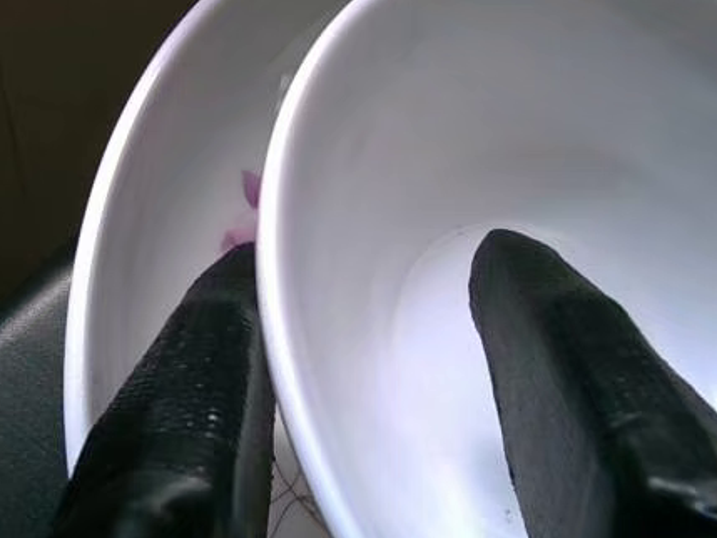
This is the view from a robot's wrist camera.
What distance is the larger white bowl at (162,172) from the camera at (centimetres)? Just the number.
11.7
Could you estimate how far the spot at pixel (457,218) is from the camera (centimetres)? Just the number.
14.0
Along the viewing direction, how far away is the spot at pixel (528,513) (centimetres)? Just the number.
8.0
What's the depth of the spot at pixel (528,12) in this frame (centimetres)? Just the number.
12.9
Estimate depth: the spot at pixel (196,59). Use centimetres. Just the number.
11.9
